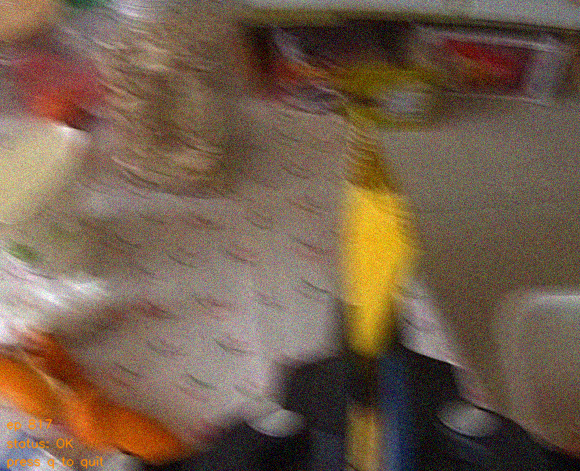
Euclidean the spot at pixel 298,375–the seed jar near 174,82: 27.1 cm
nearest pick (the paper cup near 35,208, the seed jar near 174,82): the paper cup
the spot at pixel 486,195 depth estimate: 86.1 cm
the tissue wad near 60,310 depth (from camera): 27.5 cm
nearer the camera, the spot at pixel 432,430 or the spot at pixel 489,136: the spot at pixel 432,430
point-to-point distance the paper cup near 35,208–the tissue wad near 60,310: 5.8 cm
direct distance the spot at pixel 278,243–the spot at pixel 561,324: 26.0 cm
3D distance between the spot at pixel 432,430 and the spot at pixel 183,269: 27.4 cm
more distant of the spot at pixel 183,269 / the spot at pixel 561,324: the spot at pixel 561,324
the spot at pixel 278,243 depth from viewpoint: 35.1 cm
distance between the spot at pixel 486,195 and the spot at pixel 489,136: 18.1 cm
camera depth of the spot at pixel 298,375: 9.6 cm
